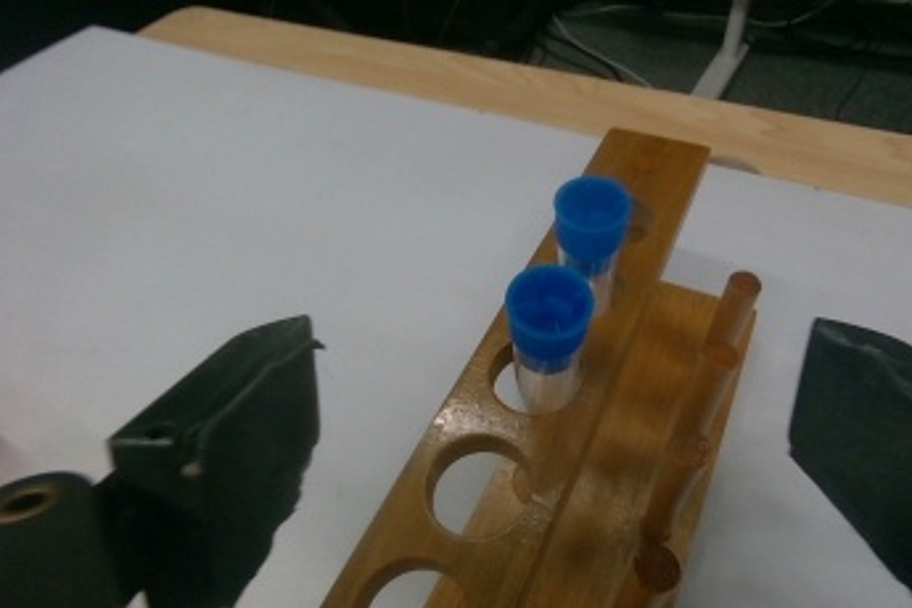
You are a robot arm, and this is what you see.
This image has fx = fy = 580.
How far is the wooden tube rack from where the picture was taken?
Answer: 7.3 inches
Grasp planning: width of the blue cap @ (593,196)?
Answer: 0.6 inches
